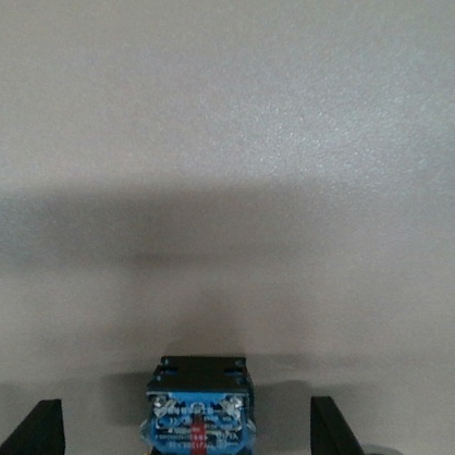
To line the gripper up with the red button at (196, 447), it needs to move 0.5 cm to the right.
